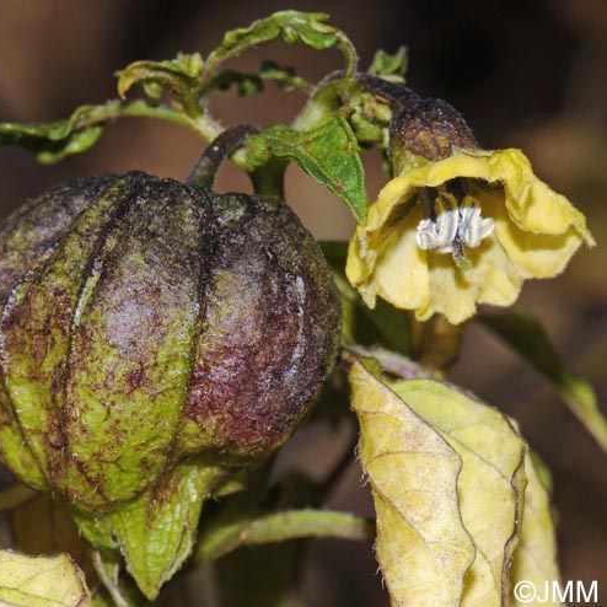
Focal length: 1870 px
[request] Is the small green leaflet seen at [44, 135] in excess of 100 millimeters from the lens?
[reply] yes
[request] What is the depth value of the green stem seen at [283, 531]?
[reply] 140 millimeters
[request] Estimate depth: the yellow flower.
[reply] 130 millimeters
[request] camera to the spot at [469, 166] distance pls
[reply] 124 millimeters
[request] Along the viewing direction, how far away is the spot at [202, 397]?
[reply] 121 millimeters
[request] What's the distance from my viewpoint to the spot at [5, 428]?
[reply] 127 millimeters
